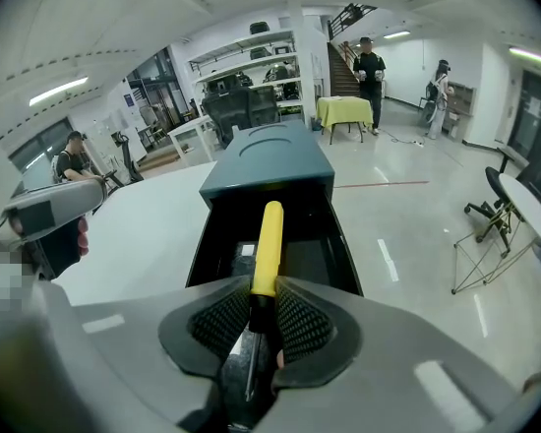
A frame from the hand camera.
- Length of the straight line joining the spot at pixel x=161, y=168 and the yellow-handled screwdriver at x=268, y=238 in inches? Answer in a sentence.
- Between the spot at pixel x=161, y=168 and the yellow-handled screwdriver at x=268, y=238, the distance is 154 in.
- What is the depth value of the spot at pixel x=209, y=95 in inches? Answer in a sentence.
- The camera sees the spot at pixel x=209, y=95 at a depth of 45 in.
- depth from camera for the spot at pixel x=165, y=253
I need it in inches. Answer in a sentence.
- The camera depth at the spot at pixel x=165, y=253 is 8 in.
- From where the camera is, is the yellow-handled screwdriver at x=268, y=238 the more distant one compared to the spot at pixel x=168, y=195?
- no
- Camera-to-spot at pixel x=215, y=195 range in inches? Answer in a sentence.
- The camera depth at the spot at pixel x=215, y=195 is 6 in.
